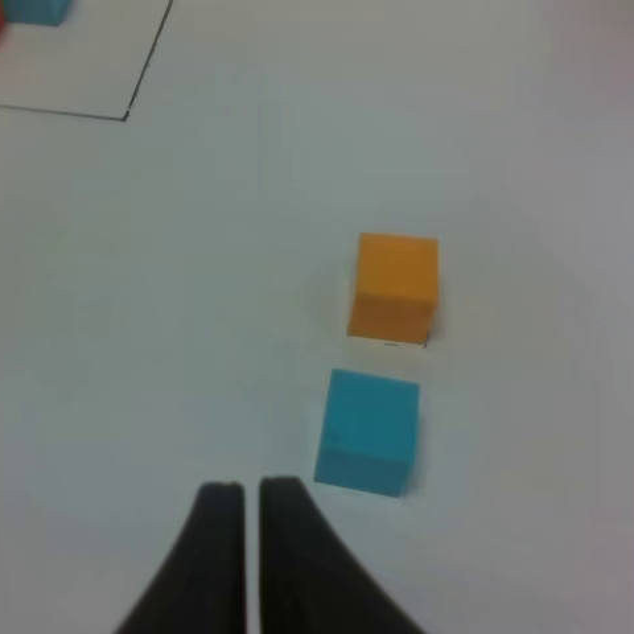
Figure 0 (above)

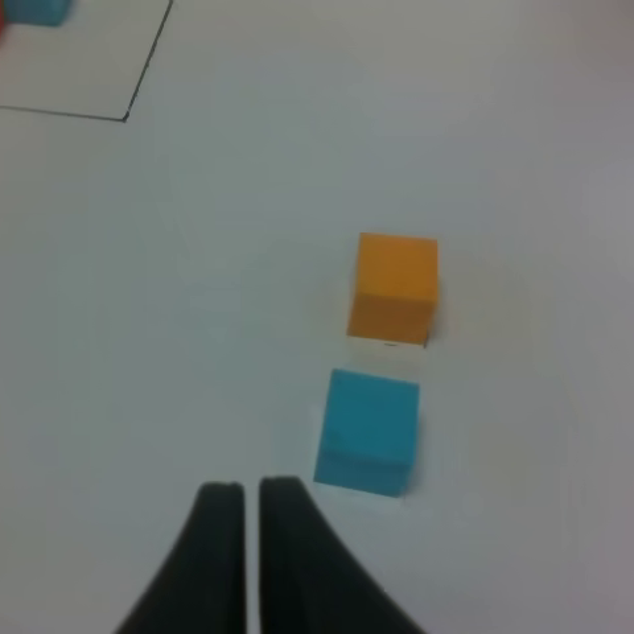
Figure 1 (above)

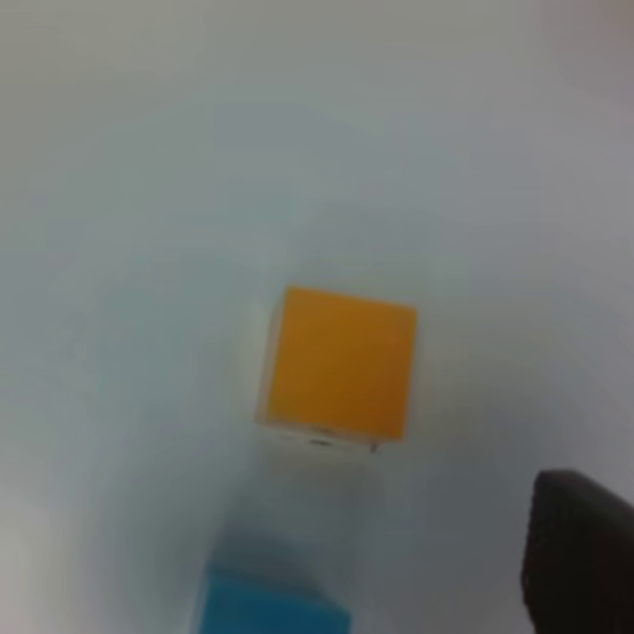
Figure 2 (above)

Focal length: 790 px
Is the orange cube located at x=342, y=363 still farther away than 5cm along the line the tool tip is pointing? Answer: Yes
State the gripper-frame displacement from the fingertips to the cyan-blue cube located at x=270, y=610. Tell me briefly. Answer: 1.1cm right, 8.3cm down and 7.3cm forward, gripper frame.
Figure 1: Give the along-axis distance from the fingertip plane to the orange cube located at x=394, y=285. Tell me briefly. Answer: I'd say 27.3cm.
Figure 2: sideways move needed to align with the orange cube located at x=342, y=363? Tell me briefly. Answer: Around 3.4cm right.
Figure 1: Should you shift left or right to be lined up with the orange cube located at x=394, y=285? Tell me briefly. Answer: Right!
